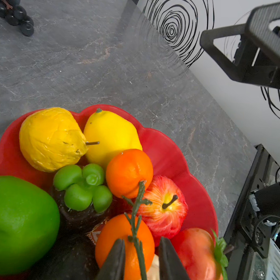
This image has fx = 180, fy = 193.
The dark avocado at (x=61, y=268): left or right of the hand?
Left

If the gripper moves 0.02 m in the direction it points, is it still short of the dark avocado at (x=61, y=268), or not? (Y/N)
N

